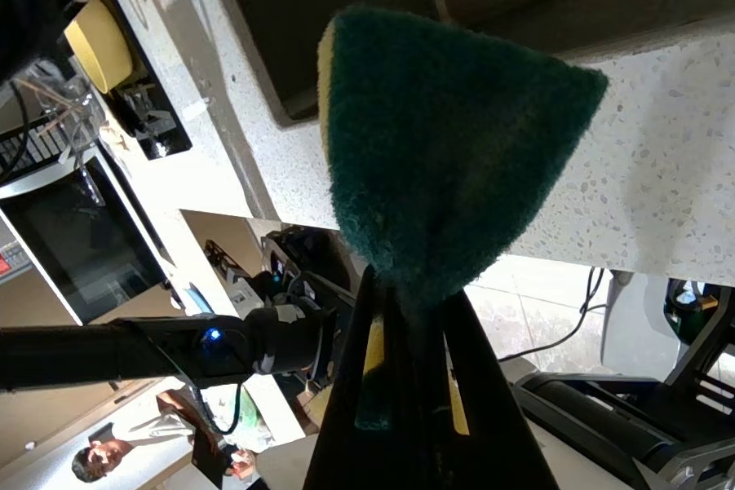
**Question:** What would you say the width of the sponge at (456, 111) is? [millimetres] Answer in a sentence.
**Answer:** The breadth of the sponge at (456, 111) is about 42 mm.

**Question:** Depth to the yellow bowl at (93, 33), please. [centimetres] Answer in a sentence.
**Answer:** Seen from the camera, the yellow bowl at (93, 33) lies at a depth of 64.8 cm.

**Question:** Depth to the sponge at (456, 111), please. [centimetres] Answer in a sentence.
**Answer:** Seen from the camera, the sponge at (456, 111) lies at a depth of 9.3 cm.

